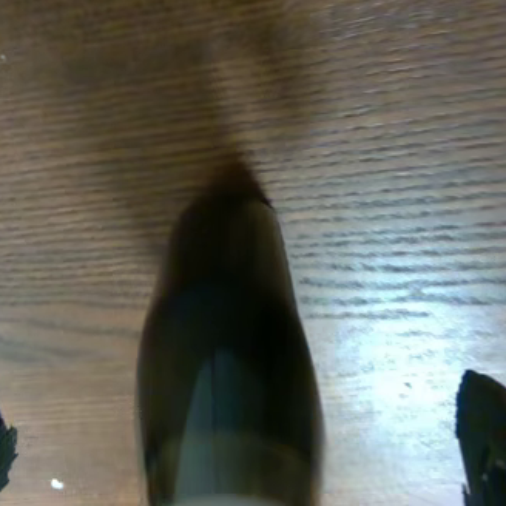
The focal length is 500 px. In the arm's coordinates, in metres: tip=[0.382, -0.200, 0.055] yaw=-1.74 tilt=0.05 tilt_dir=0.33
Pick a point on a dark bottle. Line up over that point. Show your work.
Dark bottle: pixel (227, 391)
Where the gripper would land: (212, 263)
Gap right in the image ≈ 0.003 m
Gap up in the image ≈ 0.016 m, ignoring height (the point only appears below the landing spot because of the viewpoint)
Image right, in the arm's axes = (cos(yaw), sin(yaw)) = (cos(-1.74), sin(-1.74)) = (-0.168, -0.986)
Image up, in the arm's axes = (-sin(yaw), cos(yaw)) = (0.986, -0.168)
Move = gap right * image right + gap up * image up = 0.003 * (-0.168, -0.986) + 0.016 * (0.986, -0.168) = (0.015, -0.006) m
Target = tip + move = (0.382, -0.200) + (0.015, -0.006) = (0.397, -0.206) m
Distance to move = sqrt(0.015^2 + (-0.006)^2) = 0.016 m
Lined up already (within 0.02 m)? 0.016 < 0.02, so yes
